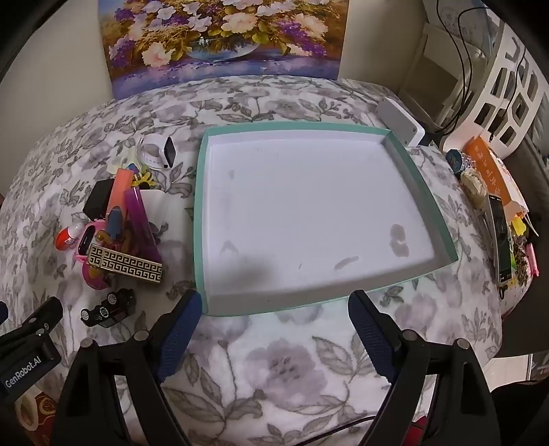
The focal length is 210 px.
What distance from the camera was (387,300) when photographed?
191mm

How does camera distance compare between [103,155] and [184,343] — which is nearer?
[184,343]

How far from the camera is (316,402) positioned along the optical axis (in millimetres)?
145

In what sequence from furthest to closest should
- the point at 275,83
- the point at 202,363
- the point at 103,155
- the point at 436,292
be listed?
the point at 275,83 > the point at 103,155 > the point at 436,292 > the point at 202,363

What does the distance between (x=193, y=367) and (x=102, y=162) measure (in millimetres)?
348

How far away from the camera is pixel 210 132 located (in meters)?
0.247

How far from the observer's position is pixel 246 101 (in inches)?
12.79

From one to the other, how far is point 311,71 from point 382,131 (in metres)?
0.264

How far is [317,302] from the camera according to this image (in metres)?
0.182

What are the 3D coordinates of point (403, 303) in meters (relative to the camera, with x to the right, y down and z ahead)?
(0.142, 0.074, 0.189)

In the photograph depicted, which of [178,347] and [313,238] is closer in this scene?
[178,347]

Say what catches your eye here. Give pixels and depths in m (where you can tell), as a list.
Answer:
- teal tray (203, 219): 0.211 m
- flower painting (223, 37)
- white basket (498, 96)

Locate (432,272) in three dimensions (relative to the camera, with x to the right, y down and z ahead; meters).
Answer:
(0.192, 0.044, 0.199)

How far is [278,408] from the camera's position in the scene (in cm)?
14.2

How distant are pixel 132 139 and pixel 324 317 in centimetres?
39.0

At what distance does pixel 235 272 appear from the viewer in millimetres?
196

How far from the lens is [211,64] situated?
35.0cm

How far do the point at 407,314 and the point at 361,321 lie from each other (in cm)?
14.9
